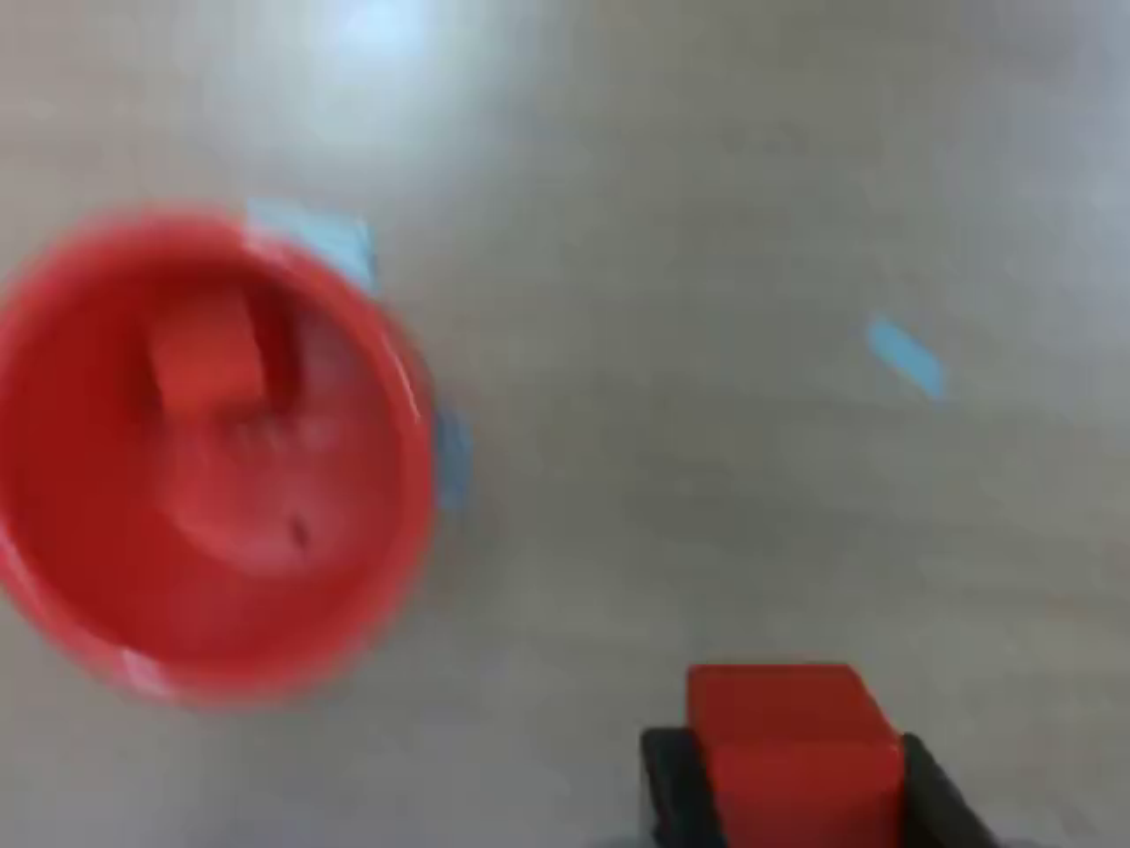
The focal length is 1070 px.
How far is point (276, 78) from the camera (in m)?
0.281
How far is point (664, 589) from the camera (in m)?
0.299
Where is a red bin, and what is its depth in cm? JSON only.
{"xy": [210, 451], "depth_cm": 28.8}
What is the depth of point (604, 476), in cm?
29.5
